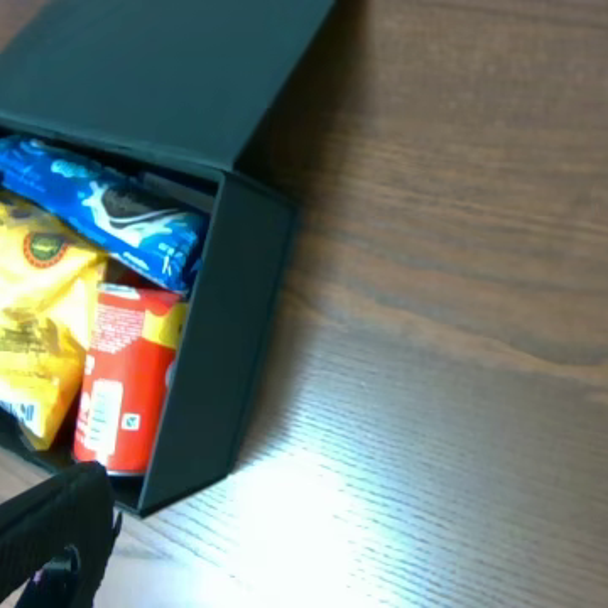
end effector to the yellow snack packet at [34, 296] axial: 0.21 m
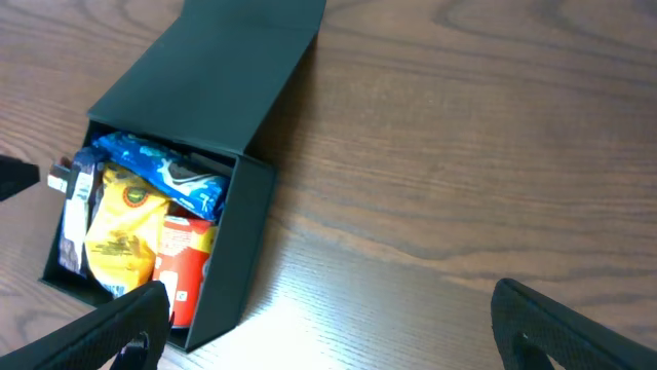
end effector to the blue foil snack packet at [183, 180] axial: 0.21 m
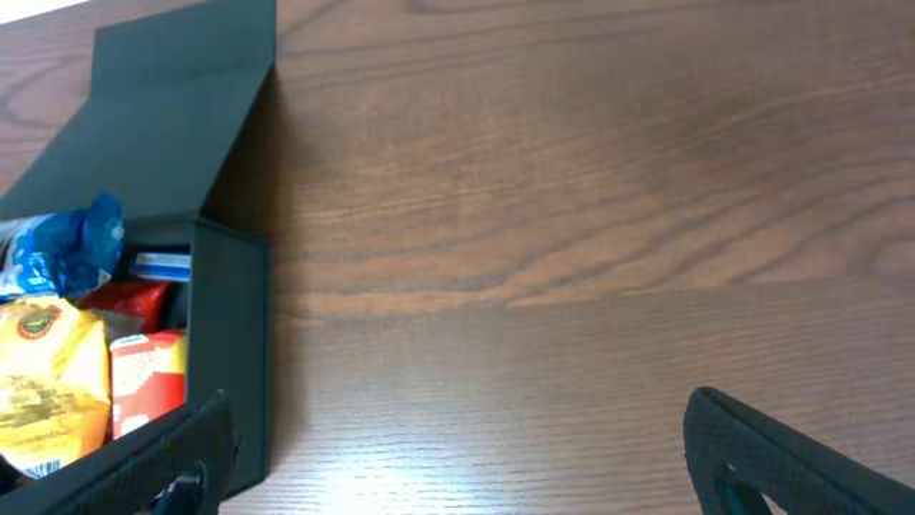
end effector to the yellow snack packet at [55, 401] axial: 0.17 m
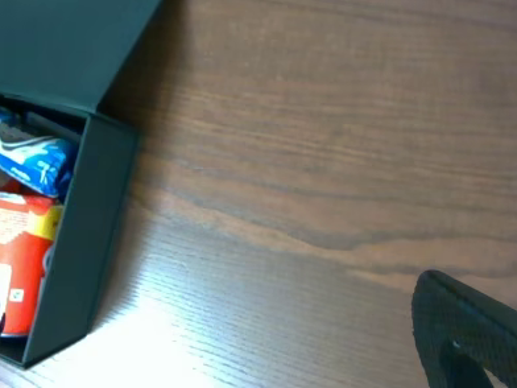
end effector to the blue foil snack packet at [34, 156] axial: 0.20 m
